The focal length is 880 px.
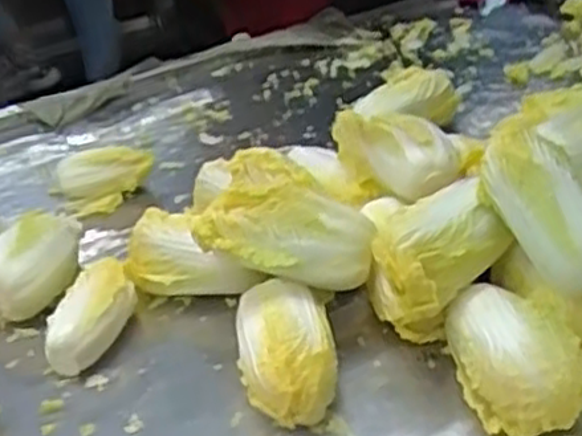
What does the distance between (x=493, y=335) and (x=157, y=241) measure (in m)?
0.334

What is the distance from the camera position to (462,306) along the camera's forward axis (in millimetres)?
670

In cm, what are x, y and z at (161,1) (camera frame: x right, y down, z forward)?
(-39.1, -65.1, 268.4)

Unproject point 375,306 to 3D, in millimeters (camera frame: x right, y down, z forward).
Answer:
(72, 76, 751)

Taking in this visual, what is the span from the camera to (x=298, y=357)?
661 millimetres

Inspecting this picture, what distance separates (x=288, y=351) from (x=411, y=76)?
1.462 ft

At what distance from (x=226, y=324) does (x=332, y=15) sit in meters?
0.615

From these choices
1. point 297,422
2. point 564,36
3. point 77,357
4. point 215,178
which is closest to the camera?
point 297,422

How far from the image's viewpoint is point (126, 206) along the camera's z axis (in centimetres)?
101.4

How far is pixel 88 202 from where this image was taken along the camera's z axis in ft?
3.299

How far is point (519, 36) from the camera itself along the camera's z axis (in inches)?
48.10

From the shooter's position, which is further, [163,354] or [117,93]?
[117,93]

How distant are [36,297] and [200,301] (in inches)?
5.95

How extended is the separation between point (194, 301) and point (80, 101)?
0.474m

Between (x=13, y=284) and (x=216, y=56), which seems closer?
(x=13, y=284)

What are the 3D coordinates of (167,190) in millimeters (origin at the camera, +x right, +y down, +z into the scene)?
(-141, -32, 1021)

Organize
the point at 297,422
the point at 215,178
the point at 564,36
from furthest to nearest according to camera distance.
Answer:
the point at 564,36 > the point at 215,178 > the point at 297,422

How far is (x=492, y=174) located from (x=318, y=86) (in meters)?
0.520

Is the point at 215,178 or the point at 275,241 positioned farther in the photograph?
the point at 215,178

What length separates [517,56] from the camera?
118.6 centimetres

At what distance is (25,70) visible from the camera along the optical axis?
8.984 feet

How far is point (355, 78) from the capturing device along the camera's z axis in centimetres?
118.8

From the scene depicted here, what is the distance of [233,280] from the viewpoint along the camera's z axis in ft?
2.622
